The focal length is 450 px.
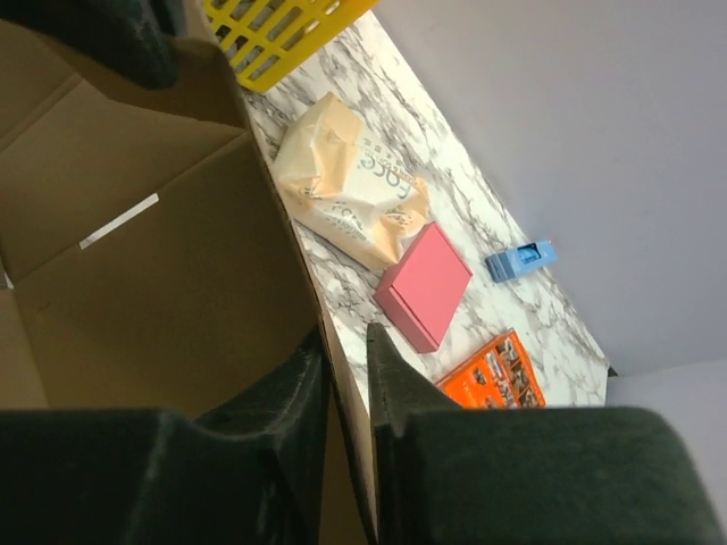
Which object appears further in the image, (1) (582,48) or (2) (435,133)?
(2) (435,133)

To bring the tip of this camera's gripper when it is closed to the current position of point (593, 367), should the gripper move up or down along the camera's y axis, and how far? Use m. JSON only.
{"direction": "down", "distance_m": 0.134}

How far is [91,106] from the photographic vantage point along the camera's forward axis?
0.646 ft

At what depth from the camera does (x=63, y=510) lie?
0.030 m

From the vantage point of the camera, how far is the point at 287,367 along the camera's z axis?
0.340ft

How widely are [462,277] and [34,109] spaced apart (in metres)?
0.408

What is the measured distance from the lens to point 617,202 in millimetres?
629

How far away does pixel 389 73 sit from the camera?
59.6 cm

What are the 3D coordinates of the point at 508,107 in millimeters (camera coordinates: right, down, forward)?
(198, -234, 620)

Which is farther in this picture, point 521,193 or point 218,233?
point 521,193

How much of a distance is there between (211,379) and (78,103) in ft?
0.453

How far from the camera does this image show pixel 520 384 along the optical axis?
516mm

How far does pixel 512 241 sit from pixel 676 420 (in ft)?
1.211

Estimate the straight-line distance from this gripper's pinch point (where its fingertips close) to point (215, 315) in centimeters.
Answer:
6.6

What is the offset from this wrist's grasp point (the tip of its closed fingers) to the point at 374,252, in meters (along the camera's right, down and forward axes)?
(0.013, -0.040, 0.254)

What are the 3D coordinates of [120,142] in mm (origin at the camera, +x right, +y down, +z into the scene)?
(-107, -58, 193)

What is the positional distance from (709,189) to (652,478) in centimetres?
68.8

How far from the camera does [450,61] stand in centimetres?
62.1

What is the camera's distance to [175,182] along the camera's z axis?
7.33 inches

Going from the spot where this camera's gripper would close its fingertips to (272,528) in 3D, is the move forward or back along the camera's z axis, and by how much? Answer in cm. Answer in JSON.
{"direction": "back", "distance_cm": 8.3}

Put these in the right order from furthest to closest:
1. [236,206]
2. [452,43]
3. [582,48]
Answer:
1. [452,43]
2. [582,48]
3. [236,206]

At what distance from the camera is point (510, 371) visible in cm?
51.1

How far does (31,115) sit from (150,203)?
7.9 cm

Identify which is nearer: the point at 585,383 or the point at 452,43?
the point at 452,43

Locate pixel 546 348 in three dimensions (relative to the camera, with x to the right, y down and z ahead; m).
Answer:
(0.262, 0.106, 0.645)

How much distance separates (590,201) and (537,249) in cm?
10.0

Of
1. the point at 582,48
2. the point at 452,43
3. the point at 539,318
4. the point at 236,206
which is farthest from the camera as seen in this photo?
the point at 539,318
